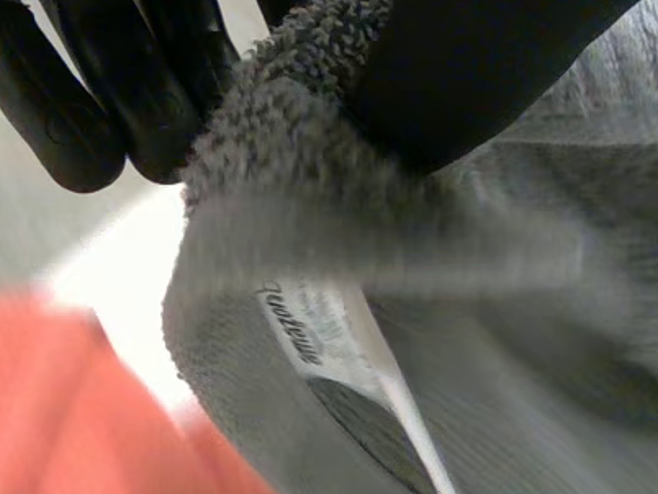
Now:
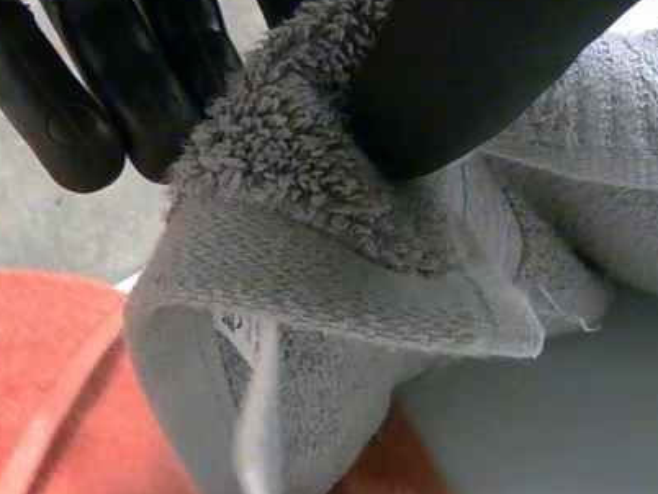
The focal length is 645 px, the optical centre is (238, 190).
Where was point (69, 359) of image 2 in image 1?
[16, 414]
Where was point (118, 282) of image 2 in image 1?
[64, 277]
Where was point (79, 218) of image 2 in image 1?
[19, 221]
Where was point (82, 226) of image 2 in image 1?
[22, 228]
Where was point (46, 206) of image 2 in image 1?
out of view
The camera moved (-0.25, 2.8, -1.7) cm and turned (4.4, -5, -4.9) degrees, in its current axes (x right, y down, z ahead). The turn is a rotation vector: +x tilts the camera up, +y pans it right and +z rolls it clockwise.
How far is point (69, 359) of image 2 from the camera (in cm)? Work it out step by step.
Same point in image 1: (16, 414)
Lens distortion: small
With the camera's turn undone = (16, 414) rotated by (-4.4, 5, 4.9) degrees = (52, 446)
Shift in y = 446 - 359 = 87 px
Pixels from centre = 446 - 190 = 256 px
Depth = (focal length × move down - pixels from centre × move ahead) / shift = (645 × 2.8 - 256 × (-1.7)) / 87 = (1806 - (-435.2)) / 87 = 2241.2 / 87 = 25.8 cm
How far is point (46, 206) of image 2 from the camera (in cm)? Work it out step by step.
Same point in image 1: out of view, so can't triangulate
Depth by eye ≈ 59.9 cm
